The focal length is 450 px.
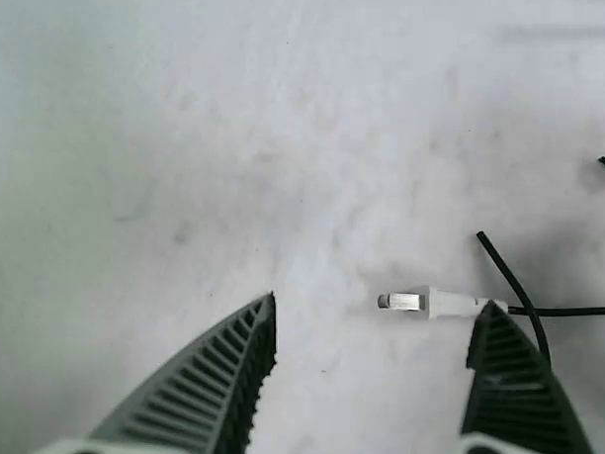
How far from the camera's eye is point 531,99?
0.203 metres

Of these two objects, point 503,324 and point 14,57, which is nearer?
point 503,324

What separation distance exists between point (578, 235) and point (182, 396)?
0.600 feet

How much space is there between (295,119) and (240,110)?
2.5 cm

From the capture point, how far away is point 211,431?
8.1cm

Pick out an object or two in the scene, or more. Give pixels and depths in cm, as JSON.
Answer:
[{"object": "loose white two-prong plug", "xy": [426, 303], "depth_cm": 17.4}]

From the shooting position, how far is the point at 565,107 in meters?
0.203

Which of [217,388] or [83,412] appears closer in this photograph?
[217,388]

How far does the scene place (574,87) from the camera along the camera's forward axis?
204 mm

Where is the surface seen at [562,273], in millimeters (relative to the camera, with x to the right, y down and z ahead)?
(113, 20, 194)

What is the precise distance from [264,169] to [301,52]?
0.187 ft

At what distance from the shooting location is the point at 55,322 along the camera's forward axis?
194mm

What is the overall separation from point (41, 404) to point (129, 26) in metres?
0.172

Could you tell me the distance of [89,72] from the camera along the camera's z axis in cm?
20.6

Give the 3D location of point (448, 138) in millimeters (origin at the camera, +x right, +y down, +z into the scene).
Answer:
(66, -40, 201)

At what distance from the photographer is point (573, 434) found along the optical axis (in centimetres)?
7.8

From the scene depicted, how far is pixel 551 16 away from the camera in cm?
20.8
